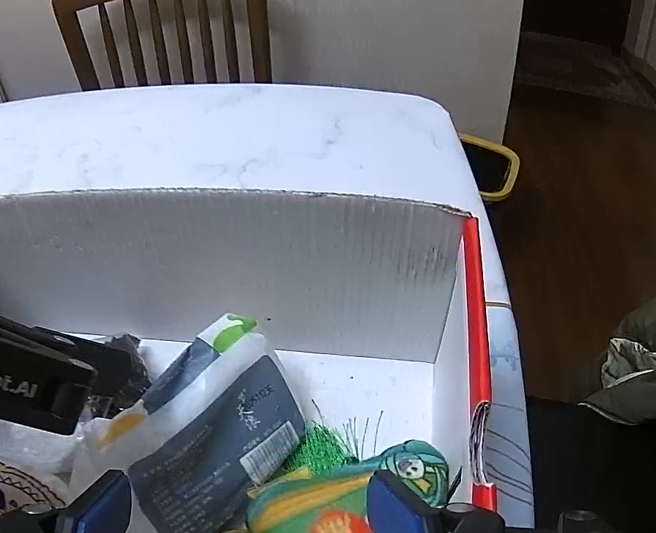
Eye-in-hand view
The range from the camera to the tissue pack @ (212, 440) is 22.7 cm.
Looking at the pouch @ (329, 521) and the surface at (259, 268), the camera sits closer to the pouch @ (329, 521).
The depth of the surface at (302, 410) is 28.1 cm.
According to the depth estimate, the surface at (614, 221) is 157.6 cm from the camera.
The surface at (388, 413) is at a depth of 28.0 cm.
